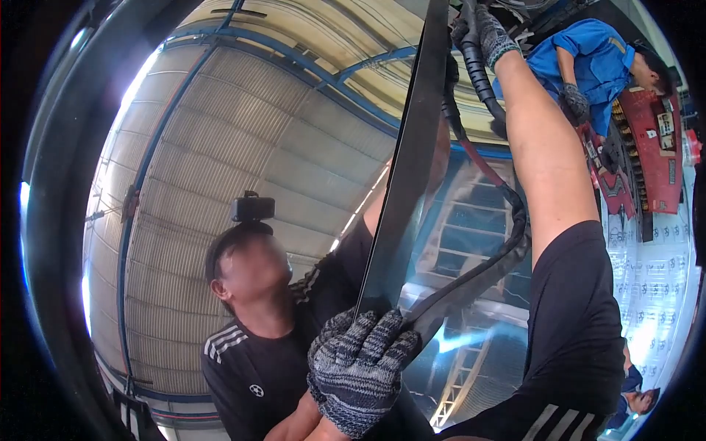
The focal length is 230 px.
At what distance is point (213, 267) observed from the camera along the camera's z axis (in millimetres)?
364

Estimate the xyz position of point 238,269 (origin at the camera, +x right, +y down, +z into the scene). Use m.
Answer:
(-0.247, 0.105, 0.375)

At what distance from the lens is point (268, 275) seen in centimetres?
40.2

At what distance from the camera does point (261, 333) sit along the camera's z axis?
400 mm

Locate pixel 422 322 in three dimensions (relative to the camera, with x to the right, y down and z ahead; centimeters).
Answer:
(8.0, 15.4, 28.9)

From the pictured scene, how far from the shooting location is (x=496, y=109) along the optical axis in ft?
0.993

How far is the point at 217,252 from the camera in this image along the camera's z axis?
361 millimetres

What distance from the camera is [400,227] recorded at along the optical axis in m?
0.278

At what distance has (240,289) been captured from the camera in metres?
0.378

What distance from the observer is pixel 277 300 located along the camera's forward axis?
0.424 m

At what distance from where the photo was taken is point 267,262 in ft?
1.361

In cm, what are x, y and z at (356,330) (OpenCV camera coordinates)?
(-1.1, 13.1, 23.1)
